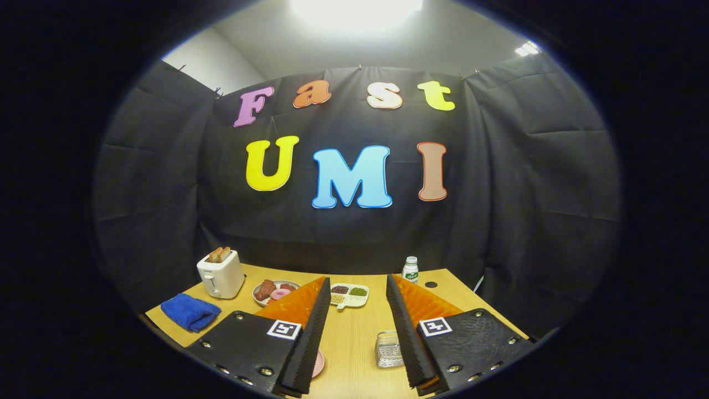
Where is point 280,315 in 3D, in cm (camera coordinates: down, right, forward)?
(7.3, -4.6, 8.1)

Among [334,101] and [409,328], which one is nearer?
[409,328]

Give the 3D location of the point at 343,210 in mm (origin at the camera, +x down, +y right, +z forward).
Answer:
(14, -51, 622)

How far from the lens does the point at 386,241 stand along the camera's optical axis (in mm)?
625

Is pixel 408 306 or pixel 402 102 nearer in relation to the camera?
pixel 408 306

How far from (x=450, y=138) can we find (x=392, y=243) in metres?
0.518

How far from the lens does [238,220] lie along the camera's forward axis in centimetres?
63.0

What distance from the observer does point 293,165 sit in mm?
621

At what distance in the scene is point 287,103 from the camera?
577 mm

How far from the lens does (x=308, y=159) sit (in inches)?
24.29

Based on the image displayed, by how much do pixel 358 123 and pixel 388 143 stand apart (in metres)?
0.140

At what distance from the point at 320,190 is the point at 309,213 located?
10.0 centimetres

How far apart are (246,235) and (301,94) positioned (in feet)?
2.248

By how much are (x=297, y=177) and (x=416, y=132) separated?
48.0 centimetres

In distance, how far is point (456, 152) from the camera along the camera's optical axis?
24.01 inches

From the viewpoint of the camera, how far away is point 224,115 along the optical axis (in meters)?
0.529

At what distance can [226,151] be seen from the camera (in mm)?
611

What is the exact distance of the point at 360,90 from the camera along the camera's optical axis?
0.563 m

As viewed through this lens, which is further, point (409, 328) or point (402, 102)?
point (402, 102)

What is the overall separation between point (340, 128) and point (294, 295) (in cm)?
64.0

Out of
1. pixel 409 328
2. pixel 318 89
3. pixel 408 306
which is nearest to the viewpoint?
pixel 409 328

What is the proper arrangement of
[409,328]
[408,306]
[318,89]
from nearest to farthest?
1. [409,328]
2. [408,306]
3. [318,89]

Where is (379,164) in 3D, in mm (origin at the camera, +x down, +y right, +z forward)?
(-166, 73, 610)
